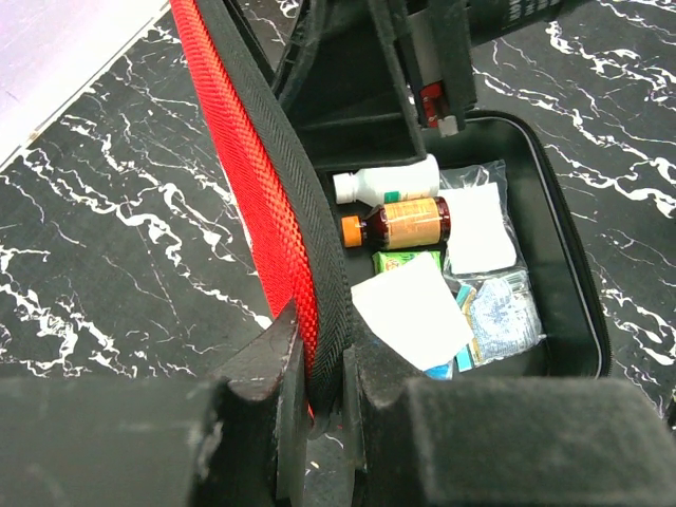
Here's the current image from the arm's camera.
Looking at the surface at <589, 358> and the surface at <286, 370>, what sits nearer the lens is the surface at <286, 370>.
The surface at <420, 469> lies at roughly 3.6 cm from the camera.
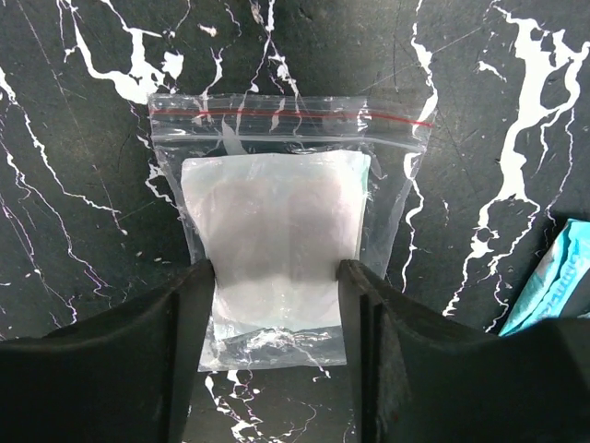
Looking at the surface at <574, 299> and the surface at <108, 76>, what sits nearer the lens is the surface at <108, 76>.
The surface at <477, 101> lies at roughly 12.0 cm from the camera.
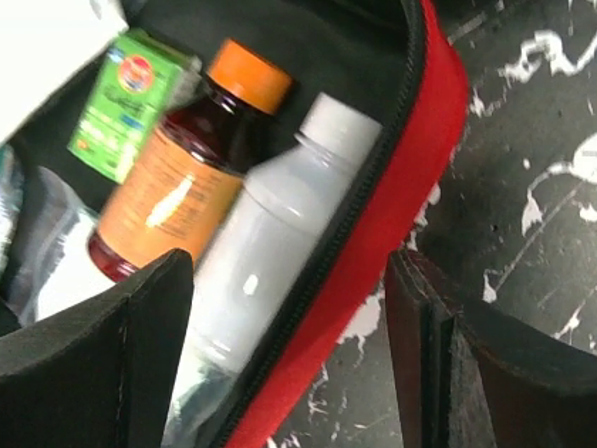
Looking at the surface at <90, 359> and the surface at <346, 323>, what sits nearer the lens is the surface at <90, 359>.
The surface at <108, 66> lies at roughly 23.4 cm from the camera.
